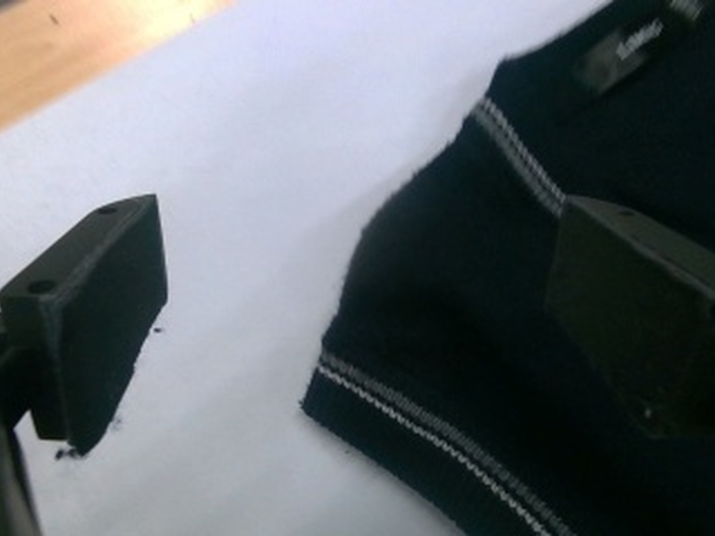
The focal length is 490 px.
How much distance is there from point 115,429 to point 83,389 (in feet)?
0.315

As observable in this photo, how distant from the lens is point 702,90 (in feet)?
0.625

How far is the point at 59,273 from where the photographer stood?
71mm

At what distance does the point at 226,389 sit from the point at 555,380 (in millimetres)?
103

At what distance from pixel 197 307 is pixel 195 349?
15 mm

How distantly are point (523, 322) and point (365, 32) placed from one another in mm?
144

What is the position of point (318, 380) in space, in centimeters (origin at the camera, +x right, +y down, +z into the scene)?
(-1.3, 3.6, 15.3)

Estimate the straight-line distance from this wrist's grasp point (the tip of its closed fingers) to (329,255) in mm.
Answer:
70

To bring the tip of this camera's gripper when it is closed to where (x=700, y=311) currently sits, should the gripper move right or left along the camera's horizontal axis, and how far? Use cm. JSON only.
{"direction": "right", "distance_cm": 5.1}

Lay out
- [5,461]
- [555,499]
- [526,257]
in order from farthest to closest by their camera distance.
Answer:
[526,257], [555,499], [5,461]

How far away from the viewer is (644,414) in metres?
0.081

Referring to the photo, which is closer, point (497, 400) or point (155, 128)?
point (497, 400)

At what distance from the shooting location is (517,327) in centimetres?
15.4

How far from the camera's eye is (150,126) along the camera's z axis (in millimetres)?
198

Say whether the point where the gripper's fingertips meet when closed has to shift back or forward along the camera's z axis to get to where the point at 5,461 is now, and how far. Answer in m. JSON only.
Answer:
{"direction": "back", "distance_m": 0.060}

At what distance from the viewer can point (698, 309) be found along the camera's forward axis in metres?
0.072

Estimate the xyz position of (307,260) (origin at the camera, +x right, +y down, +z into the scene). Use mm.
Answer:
(-19, -3, 176)

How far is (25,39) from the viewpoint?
9.53 inches

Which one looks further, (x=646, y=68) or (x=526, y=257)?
(x=646, y=68)

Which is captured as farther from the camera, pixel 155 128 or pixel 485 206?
pixel 155 128

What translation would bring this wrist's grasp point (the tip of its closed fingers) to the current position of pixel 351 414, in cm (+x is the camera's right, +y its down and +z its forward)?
(0.0, 5.0, 4.1)

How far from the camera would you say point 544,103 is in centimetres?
18.4

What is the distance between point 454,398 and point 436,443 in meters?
0.014

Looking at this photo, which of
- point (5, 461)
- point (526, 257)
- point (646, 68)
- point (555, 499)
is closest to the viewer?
point (5, 461)

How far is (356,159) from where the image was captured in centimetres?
19.1

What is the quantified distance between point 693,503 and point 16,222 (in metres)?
0.242

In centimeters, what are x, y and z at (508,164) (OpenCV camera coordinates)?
(5.1, -3.6, 16.9)
